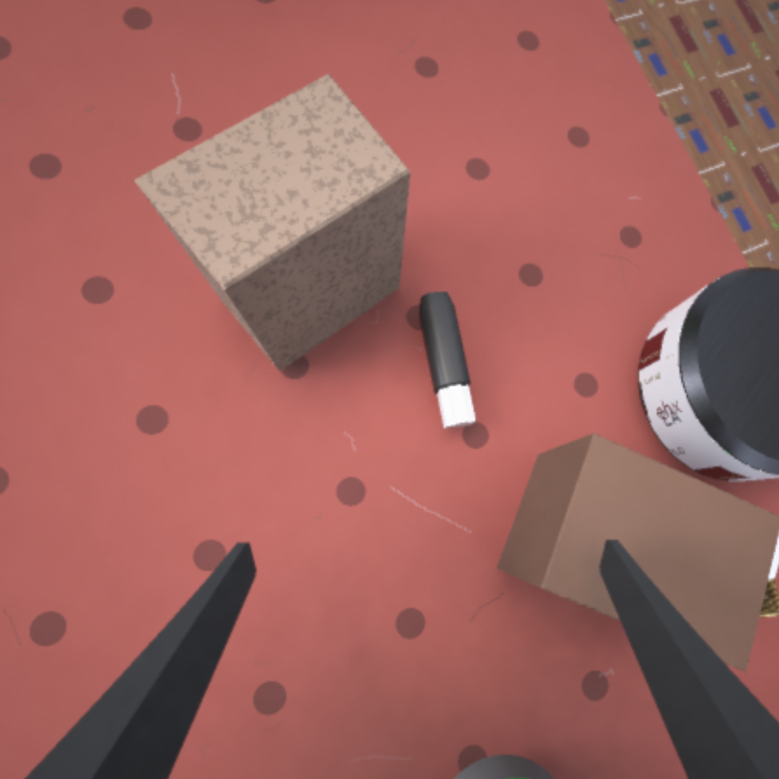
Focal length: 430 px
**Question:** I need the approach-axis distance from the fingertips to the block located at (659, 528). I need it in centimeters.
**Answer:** Around 1.5 centimeters

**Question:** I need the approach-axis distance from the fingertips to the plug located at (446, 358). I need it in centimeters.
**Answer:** Around 7.5 centimeters

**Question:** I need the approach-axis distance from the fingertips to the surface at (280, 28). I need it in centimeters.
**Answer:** Around 17.2 centimeters

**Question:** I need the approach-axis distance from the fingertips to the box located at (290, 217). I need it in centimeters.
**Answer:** Around 4.1 centimeters

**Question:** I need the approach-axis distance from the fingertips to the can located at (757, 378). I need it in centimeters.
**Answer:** Around 6.4 centimeters

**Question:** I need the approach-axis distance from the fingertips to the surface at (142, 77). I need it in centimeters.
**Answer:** Around 14.7 centimeters

